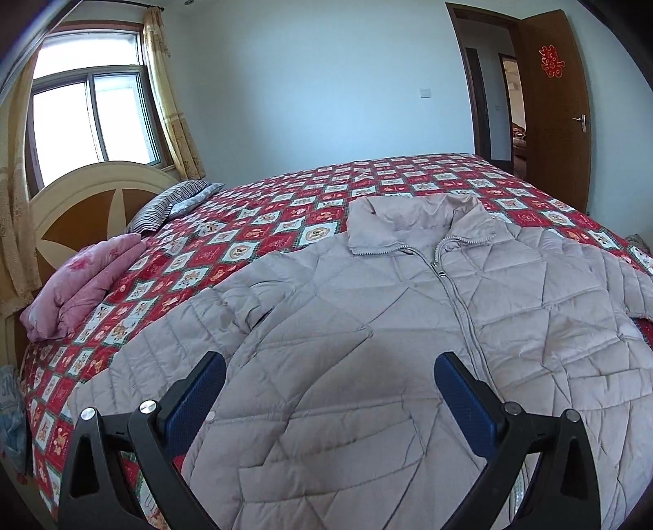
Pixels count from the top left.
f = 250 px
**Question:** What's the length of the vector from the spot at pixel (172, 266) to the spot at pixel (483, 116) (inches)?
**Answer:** approx. 171.9in

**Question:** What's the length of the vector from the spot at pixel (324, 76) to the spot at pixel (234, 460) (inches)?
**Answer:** approx. 93.9in

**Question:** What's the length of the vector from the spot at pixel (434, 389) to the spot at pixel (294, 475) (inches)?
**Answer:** approx. 4.6in

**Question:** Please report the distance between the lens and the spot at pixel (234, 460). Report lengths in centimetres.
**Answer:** approx. 14.8cm

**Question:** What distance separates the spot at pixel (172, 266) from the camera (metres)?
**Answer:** approx. 0.579m

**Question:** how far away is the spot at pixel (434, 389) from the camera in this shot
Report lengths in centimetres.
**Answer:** approx. 16.2cm

